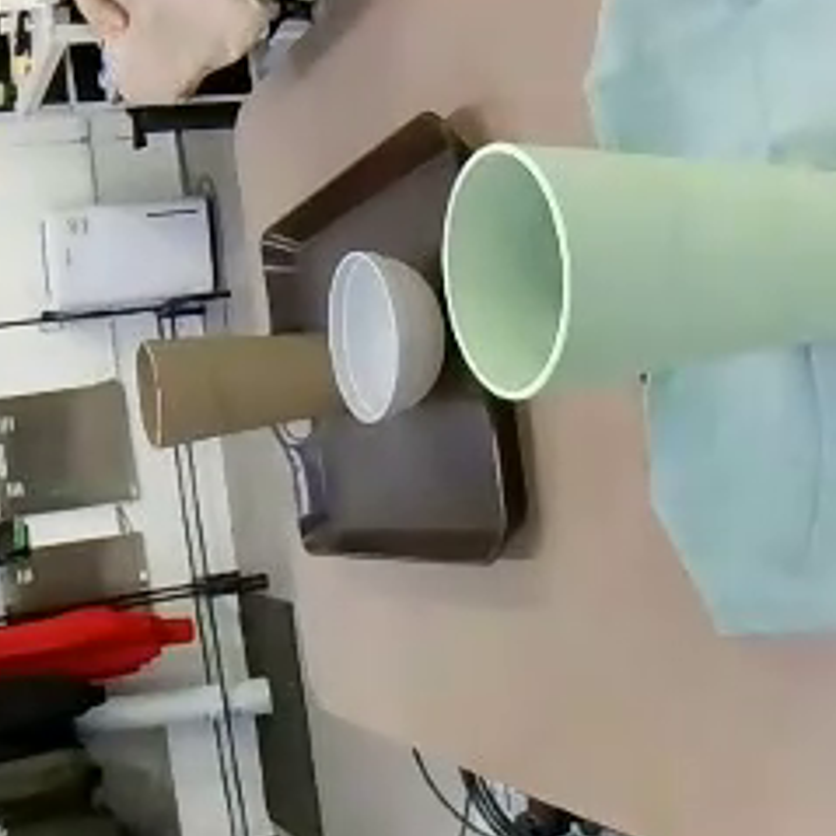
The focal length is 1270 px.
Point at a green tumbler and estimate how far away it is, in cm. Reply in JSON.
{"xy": [603, 267], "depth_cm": 38.3}
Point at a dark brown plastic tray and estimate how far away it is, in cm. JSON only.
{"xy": [424, 484], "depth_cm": 90.0}
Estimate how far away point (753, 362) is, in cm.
53.8
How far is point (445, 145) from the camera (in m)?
0.784
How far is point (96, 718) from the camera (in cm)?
489.1
